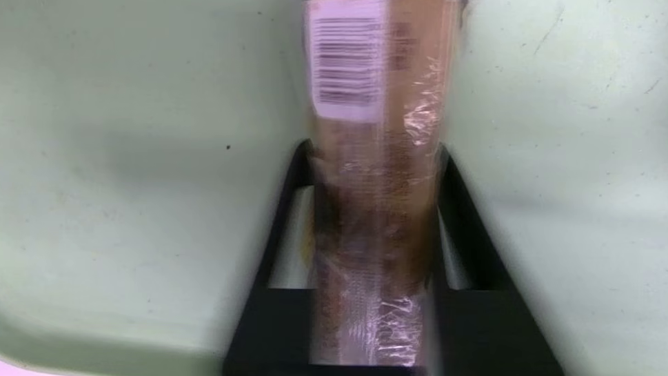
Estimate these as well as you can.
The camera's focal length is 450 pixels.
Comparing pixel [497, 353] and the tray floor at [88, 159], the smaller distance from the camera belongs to pixel [497, 353].
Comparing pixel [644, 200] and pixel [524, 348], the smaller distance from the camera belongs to pixel [524, 348].
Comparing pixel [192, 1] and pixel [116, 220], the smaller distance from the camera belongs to pixel [192, 1].
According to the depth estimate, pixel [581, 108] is 13 cm from the camera.
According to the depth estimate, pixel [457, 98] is 13 cm from the camera.
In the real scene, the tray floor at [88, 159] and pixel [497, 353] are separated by 13 cm, point to point.
